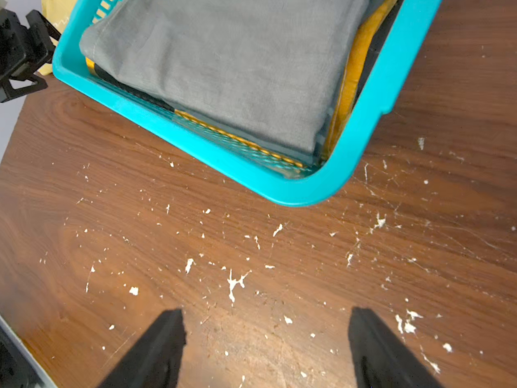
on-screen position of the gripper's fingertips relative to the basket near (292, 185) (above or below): Below.
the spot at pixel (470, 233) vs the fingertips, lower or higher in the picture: Higher.
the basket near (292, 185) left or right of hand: Right.
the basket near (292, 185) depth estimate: 6 inches.
